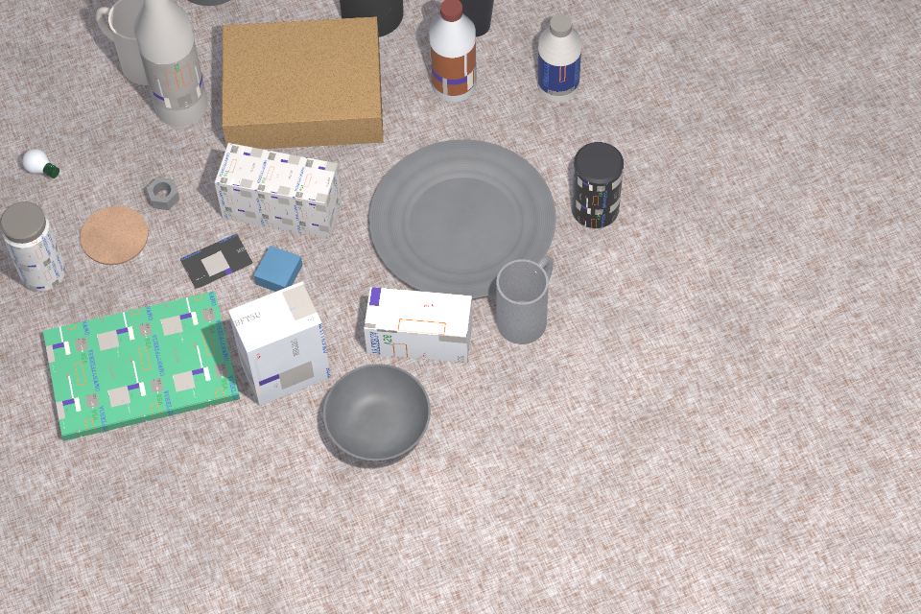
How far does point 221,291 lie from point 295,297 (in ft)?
0.709

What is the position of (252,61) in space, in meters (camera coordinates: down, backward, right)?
(-0.344, -2.807, -0.292)

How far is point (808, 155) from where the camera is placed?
2.791m

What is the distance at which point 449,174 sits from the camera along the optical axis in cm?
277.9

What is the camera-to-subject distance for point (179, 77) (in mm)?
2734

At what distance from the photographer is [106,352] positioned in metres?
2.642

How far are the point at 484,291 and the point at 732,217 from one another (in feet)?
1.192

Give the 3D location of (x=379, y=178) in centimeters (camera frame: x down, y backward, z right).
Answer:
(-17.8, -278.5, -11.3)

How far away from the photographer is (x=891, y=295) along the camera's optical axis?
2.682 metres

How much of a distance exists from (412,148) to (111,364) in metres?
0.522

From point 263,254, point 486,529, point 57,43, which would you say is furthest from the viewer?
point 57,43

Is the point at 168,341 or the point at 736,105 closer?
the point at 168,341

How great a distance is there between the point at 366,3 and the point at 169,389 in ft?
2.066

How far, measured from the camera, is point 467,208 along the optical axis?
2.754 m

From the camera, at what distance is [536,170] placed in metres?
2.766

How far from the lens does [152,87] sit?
277.1 cm

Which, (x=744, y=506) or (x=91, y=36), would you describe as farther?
(x=91, y=36)

